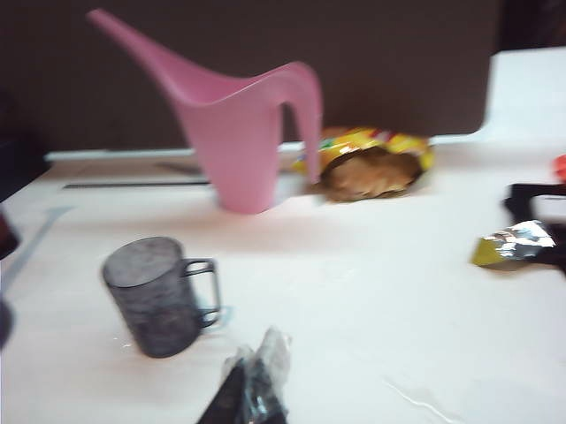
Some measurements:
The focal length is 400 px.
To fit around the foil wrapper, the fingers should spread 4 centimetres.
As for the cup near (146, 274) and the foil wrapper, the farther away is the foil wrapper.
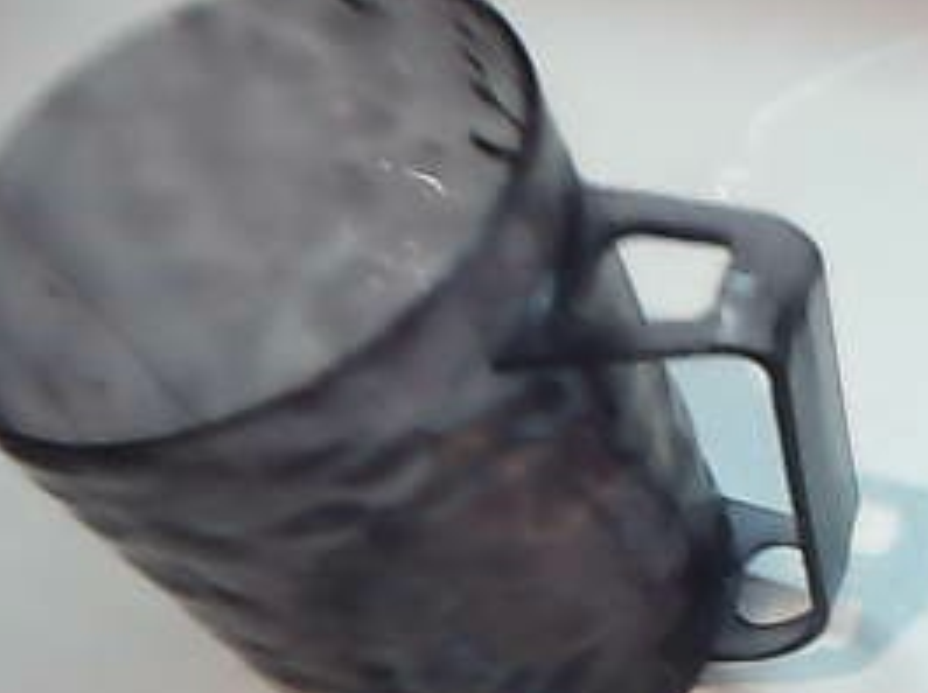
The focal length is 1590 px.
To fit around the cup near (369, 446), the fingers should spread 7 centimetres.
